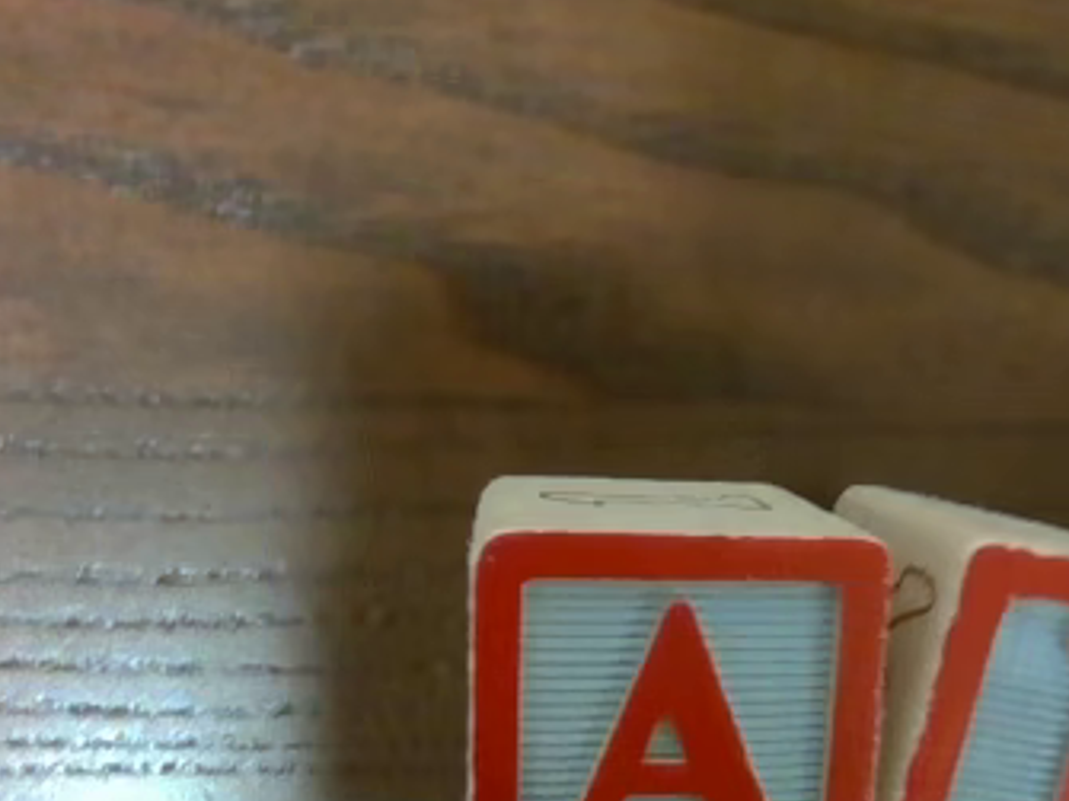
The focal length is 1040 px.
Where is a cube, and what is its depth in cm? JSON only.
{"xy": [681, 598], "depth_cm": 7.2}
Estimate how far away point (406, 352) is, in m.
0.095
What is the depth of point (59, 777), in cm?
9.7
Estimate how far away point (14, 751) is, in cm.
9.6
